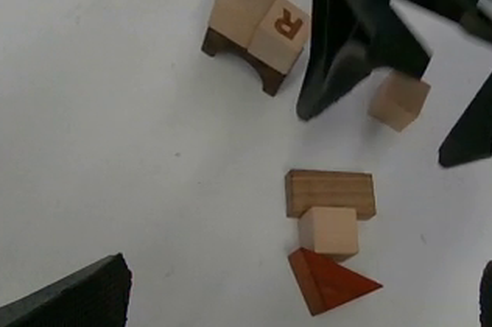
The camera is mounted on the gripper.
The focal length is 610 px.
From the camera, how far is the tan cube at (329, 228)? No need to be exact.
roughly 38 cm
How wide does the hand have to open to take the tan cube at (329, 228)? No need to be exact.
roughly 4 cm
